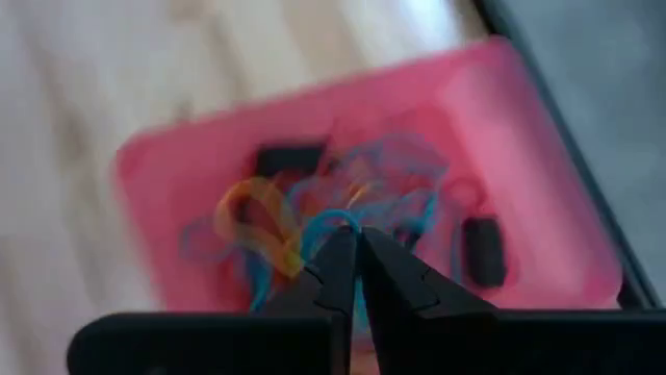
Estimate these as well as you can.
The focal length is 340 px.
Please tell me the depth of the surface at x=344, y=165 as seen from the camera. Report lengths in centimetres.
It's 25.8 cm away.

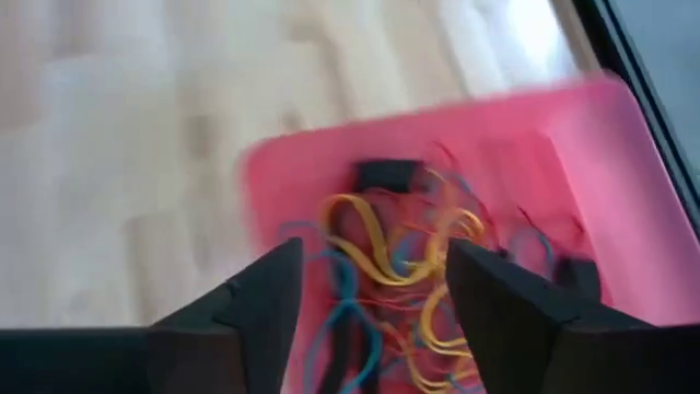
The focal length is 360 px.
Please tell me the depth of the surface at x=485, y=132 as seen from the camera. Report lengths in centimetres.
It's 27.8 cm away.

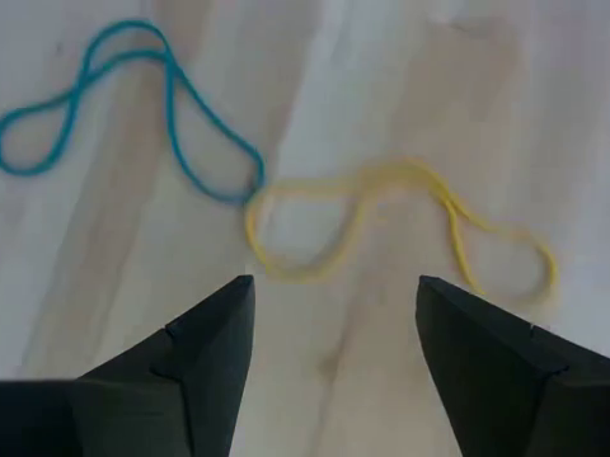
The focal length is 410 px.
Please tell me the depth of the surface at x=115, y=177 as seen from the camera. Report lengths in centimetres.
It's 16.8 cm away.

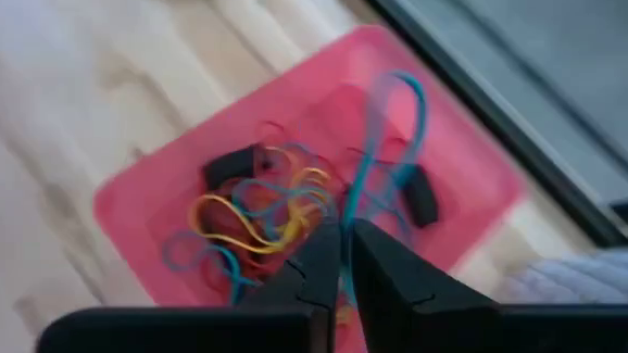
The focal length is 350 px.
Please tell me the depth of the surface at x=247, y=191 as seen from the camera. Report lengths in centimetres.
It's 29.4 cm away.

